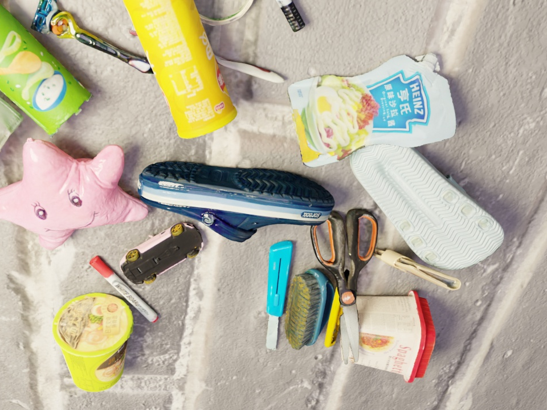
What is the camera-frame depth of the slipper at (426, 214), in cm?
70.4
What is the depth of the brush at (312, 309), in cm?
80.6
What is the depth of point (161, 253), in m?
0.72
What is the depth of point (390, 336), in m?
0.75
